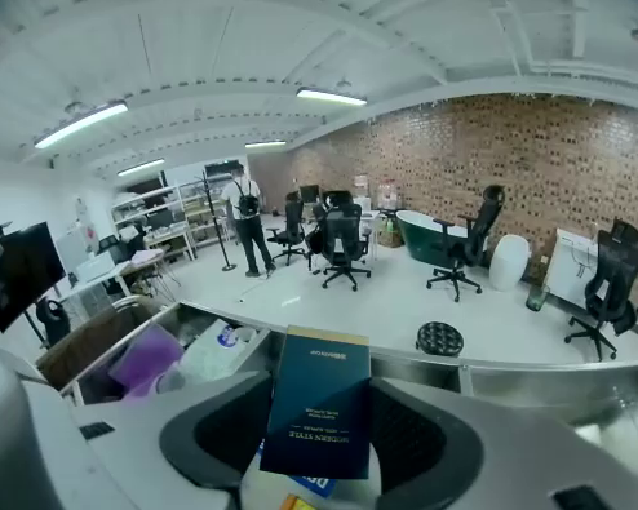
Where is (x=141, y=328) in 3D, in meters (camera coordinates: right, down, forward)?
(-0.294, 0.112, 0.241)

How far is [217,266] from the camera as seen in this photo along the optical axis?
370.4 cm

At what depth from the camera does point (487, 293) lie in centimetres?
187.0

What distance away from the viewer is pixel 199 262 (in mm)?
4089

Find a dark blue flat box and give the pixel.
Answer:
(317, 385)

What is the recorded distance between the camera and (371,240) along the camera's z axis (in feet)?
8.260

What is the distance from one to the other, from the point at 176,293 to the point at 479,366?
3870 mm

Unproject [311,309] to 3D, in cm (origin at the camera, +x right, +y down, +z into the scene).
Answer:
(-8.2, 60.9, 213.4)

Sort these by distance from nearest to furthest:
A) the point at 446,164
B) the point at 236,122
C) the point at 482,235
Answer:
the point at 482,235 < the point at 446,164 < the point at 236,122

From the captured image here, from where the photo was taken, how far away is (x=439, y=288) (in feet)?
7.007

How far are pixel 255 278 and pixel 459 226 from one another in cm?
331.5

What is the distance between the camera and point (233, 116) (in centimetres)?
345.2

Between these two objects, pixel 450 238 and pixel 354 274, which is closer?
pixel 450 238

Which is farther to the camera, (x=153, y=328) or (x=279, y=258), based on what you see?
(x=279, y=258)

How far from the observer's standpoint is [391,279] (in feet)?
8.138

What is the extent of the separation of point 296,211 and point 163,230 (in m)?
3.632

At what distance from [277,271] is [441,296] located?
2379 mm

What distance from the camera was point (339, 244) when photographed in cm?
220.5
